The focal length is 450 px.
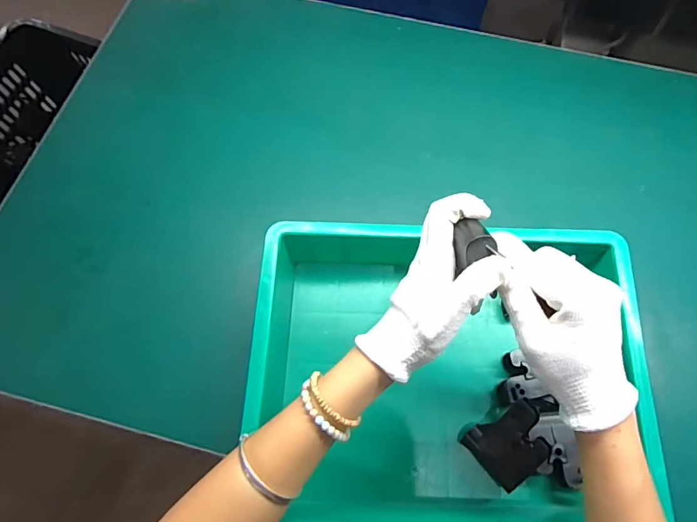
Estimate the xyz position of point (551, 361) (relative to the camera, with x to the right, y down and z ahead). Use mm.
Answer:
(131, 64, 279)

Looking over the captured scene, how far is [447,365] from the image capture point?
1.501 feet

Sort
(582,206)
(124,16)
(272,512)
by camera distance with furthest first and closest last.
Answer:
(124,16)
(582,206)
(272,512)

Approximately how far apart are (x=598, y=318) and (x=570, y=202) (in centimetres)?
28.1

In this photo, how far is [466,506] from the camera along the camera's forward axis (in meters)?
0.416

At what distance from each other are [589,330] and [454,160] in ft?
1.096

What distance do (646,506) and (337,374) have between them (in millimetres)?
223

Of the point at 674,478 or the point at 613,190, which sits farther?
the point at 613,190

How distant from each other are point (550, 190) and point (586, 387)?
1.028ft

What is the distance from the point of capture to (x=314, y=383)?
331 mm

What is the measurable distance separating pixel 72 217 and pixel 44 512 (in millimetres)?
1040

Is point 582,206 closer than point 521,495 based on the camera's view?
No

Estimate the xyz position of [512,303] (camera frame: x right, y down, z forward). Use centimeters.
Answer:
(10.8, 2.8, 28.7)

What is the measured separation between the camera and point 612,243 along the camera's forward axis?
1.330 feet

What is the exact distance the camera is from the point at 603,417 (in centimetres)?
27.5

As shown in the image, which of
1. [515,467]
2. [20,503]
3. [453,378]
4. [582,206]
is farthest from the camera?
[20,503]

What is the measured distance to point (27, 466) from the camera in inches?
46.05

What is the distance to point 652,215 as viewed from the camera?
51.1 centimetres

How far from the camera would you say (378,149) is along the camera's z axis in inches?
22.79

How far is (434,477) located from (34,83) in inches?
38.30

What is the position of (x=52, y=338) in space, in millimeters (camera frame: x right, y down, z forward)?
(-307, 81, 487)

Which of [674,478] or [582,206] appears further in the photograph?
[582,206]

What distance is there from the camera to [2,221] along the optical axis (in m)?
0.541
